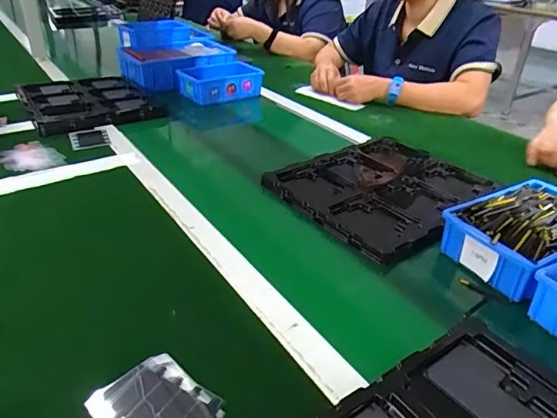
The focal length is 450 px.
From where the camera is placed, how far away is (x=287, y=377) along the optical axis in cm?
44.4

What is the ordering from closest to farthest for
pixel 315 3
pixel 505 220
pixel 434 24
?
pixel 505 220 → pixel 434 24 → pixel 315 3

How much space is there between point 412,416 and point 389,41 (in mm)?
1267

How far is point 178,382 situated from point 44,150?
0.64 meters

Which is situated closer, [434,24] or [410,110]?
[410,110]

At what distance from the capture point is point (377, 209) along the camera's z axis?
2.388 ft

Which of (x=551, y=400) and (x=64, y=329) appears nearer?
(x=551, y=400)

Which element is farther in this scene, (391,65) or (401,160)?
(391,65)

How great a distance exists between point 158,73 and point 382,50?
71.4 cm

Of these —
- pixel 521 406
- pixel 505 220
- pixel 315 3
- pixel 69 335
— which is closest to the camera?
pixel 521 406

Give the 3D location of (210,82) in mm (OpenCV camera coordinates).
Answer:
(-169, -316, 1114)

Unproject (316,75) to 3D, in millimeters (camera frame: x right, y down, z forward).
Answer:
(107, -379, 1280)

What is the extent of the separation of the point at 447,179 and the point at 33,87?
989 millimetres

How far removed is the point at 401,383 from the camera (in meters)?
0.41

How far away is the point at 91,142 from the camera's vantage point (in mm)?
882

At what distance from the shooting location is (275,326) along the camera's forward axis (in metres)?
0.49

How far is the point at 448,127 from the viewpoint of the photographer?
1031mm

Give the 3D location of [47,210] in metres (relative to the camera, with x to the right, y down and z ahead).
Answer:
(-0.357, 0.003, 0.684)

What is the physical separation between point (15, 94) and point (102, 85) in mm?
204

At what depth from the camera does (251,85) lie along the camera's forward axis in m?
1.20

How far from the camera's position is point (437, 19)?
1315 millimetres

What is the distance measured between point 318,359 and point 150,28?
1.19 metres

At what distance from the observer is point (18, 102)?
3.483 ft
